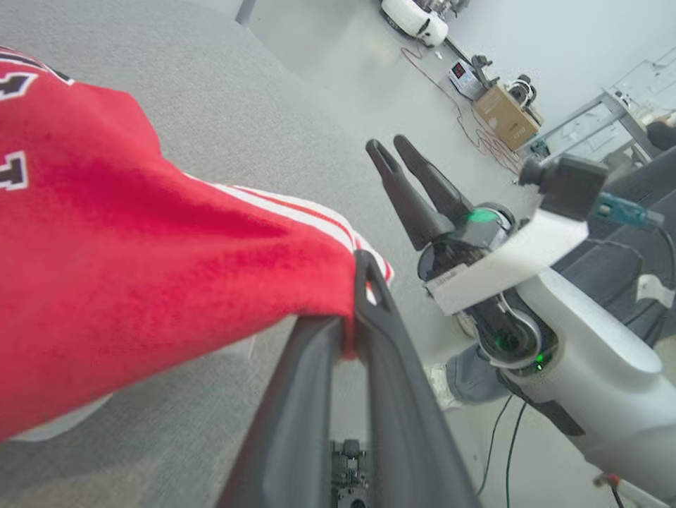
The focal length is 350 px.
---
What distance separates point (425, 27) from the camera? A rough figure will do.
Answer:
8 feet
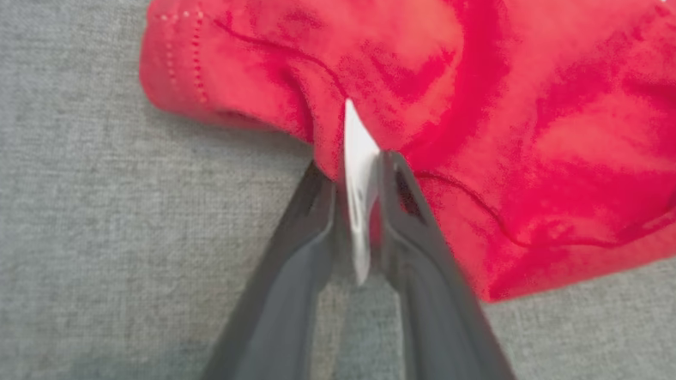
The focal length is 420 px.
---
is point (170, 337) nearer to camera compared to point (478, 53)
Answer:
yes
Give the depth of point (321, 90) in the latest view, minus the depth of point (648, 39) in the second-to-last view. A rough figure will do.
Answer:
-8 feet
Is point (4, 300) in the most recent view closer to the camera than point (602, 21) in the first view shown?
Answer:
yes
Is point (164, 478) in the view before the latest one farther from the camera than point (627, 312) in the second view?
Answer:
yes
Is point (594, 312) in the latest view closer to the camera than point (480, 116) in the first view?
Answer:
yes
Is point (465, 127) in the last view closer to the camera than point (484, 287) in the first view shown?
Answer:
yes
